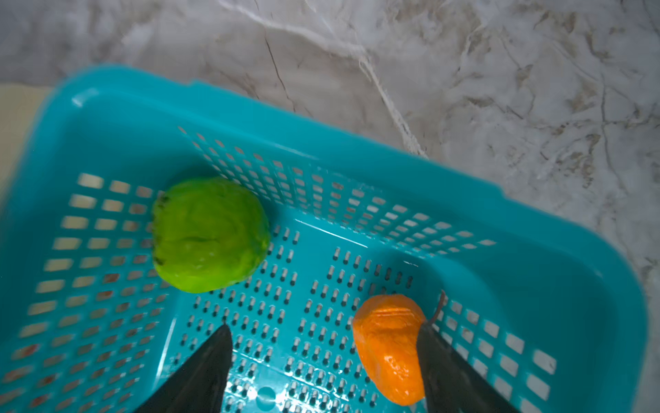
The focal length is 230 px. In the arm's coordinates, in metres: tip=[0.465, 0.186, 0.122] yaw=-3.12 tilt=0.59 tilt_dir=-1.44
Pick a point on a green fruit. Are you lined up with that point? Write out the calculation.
Green fruit: at (211, 235)
Where the gripper would land: (332, 284)
Gap right in the picture ≈ -0.065 m
Gap up in the picture ≈ 0.037 m
Picture right, in the arm's axes = (cos(yaw), sin(yaw)) = (cos(-3.12), sin(-3.12)) = (-1.000, -0.022)
Picture up, in the arm's axes = (-sin(yaw), cos(yaw)) = (0.022, -1.000)
Move = gap right · picture right + gap up · picture up = -0.065 · (-1.000, -0.022) + 0.037 · (0.022, -1.000) = (0.066, -0.036) m
Target = tip + move = (0.465, 0.186) + (0.066, -0.036) = (0.531, 0.150) m
Distance to move = √(0.066² + (-0.036)²) = 0.075 m
Lined up (within 0.02 m)? 0.075 ≥ 0.02, so no
